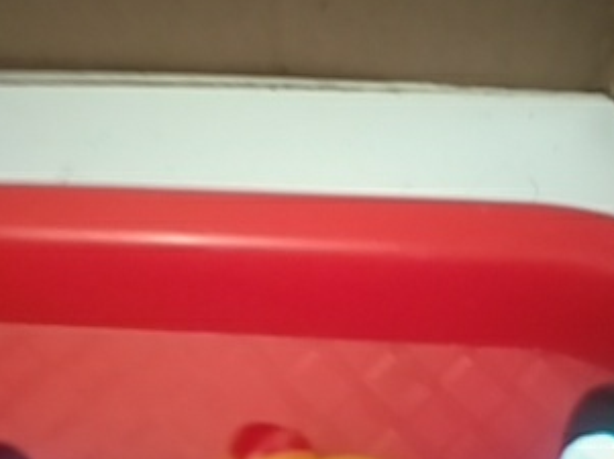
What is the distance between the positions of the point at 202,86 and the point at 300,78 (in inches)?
0.85

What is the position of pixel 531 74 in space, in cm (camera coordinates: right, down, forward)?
(4.8, -3.3, 14.4)

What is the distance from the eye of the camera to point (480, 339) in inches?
4.19

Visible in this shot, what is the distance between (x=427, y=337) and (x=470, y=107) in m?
0.059

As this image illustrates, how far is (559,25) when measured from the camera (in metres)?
0.133

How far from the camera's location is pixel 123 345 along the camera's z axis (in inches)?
4.29

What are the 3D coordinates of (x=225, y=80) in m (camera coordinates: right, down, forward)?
(-0.018, -0.033, 0.148)

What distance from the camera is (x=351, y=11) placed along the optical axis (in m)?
0.133

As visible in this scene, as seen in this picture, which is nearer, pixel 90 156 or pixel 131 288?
pixel 131 288

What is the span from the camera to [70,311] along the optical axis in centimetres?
10.9

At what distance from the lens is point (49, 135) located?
5.60 inches

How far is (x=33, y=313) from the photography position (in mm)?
109

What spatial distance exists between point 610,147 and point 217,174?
82 mm

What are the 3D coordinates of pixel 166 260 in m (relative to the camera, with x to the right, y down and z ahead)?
(-0.021, 0.005, 0.101)

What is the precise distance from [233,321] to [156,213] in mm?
21

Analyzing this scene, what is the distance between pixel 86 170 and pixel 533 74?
96 mm

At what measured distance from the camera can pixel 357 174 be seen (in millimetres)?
136

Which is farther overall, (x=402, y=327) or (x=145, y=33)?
(x=145, y=33)

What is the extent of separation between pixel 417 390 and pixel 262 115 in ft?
0.226

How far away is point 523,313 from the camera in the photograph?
10.2 cm

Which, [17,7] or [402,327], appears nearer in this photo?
[402,327]
